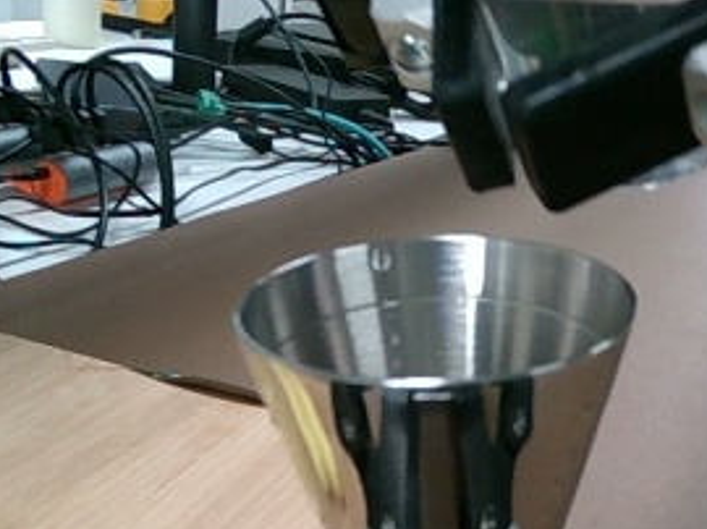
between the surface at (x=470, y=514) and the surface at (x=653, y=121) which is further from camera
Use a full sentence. Checking the surface at (x=470, y=514) against the surface at (x=653, y=121), the farther from the camera turns out to be the surface at (x=653, y=121).
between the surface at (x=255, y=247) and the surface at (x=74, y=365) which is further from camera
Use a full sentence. Checking the surface at (x=255, y=247) against the surface at (x=74, y=365), the farther from the camera turns out to be the surface at (x=255, y=247).
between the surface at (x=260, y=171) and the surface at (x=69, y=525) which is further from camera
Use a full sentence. Checking the surface at (x=260, y=171) against the surface at (x=69, y=525), the farther from the camera turns out to be the surface at (x=260, y=171).
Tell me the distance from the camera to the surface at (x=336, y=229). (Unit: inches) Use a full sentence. The surface at (x=336, y=229) appears at a camera distance of 27.6 inches.
